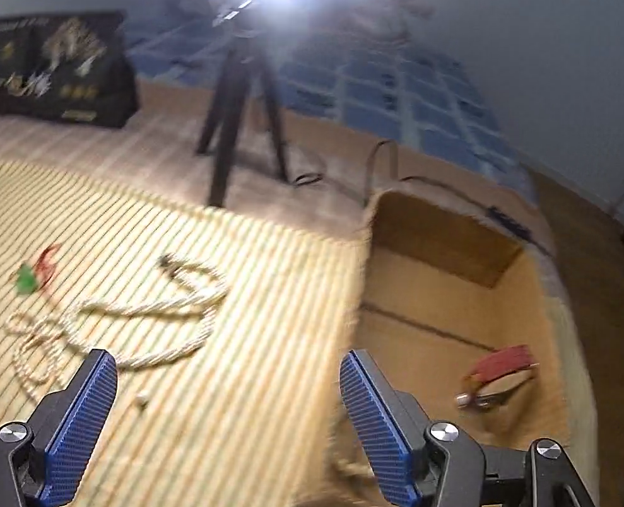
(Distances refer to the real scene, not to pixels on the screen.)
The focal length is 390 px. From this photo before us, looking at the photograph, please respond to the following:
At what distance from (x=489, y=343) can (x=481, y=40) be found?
1.471 meters

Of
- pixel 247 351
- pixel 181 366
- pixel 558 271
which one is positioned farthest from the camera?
pixel 558 271

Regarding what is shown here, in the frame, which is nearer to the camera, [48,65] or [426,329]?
[426,329]

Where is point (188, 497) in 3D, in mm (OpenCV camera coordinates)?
(-64, 144, 187)

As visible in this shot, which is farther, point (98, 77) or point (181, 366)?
point (98, 77)

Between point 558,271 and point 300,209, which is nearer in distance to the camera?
point 300,209

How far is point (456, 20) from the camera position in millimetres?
1284

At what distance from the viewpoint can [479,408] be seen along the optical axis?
0.275 metres

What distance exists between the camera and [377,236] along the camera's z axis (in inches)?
14.51

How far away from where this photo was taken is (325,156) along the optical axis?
0.483 meters

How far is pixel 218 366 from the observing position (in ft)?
0.823

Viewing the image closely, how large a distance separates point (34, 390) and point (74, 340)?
0.153 feet

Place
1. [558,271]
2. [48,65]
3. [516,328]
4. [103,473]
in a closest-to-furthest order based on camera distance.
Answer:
[103,473] < [516,328] < [48,65] < [558,271]

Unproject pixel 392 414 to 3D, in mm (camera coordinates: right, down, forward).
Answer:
(21, 38, 87)

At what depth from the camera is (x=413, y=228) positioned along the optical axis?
14.09 inches

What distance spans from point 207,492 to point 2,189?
355mm

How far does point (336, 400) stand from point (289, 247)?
0.180m

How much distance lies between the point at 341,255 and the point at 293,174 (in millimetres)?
128

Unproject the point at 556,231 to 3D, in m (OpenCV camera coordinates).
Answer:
(0.948, -0.079, 1.275)

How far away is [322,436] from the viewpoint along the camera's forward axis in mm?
193

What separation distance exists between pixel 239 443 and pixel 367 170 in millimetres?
364

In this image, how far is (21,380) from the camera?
196 millimetres

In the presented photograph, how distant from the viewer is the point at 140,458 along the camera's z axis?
0.194 m
